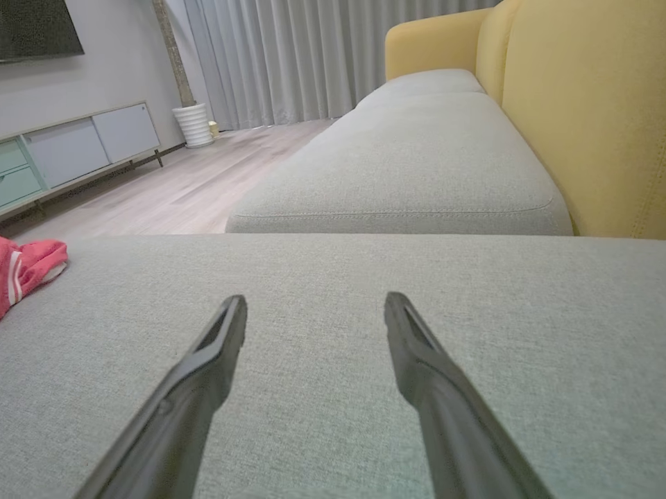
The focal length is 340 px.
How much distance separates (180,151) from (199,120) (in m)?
0.354

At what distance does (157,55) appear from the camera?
10.398 ft

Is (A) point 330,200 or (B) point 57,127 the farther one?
(B) point 57,127

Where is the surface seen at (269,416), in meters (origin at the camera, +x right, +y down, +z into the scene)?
(-0.034, 0.089, 0.173)

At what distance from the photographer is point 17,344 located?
26.3 centimetres

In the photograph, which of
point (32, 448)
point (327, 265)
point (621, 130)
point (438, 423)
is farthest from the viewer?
point (621, 130)

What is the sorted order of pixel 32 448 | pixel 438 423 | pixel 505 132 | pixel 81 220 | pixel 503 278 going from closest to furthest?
pixel 438 423, pixel 32 448, pixel 503 278, pixel 505 132, pixel 81 220

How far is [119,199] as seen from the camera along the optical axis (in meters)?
2.098

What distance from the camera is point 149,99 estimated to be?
308.2 cm

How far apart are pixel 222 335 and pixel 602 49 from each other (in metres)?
0.615

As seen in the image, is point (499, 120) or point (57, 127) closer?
point (499, 120)

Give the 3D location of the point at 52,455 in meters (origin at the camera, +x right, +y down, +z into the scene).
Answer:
(-0.157, 0.115, 0.168)

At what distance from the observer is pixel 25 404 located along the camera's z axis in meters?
0.202

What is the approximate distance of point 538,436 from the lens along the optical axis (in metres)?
0.150

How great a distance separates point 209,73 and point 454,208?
413.9 cm

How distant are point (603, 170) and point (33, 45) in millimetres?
2991

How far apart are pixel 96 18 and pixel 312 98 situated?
1959 millimetres

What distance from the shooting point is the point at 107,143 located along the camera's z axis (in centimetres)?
229.8

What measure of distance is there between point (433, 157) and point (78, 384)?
586mm

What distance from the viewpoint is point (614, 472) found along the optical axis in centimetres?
13.4

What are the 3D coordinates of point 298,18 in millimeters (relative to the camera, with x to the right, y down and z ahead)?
(-332, -2196, 3369)

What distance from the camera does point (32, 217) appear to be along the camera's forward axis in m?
2.075

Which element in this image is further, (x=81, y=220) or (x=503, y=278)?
(x=81, y=220)
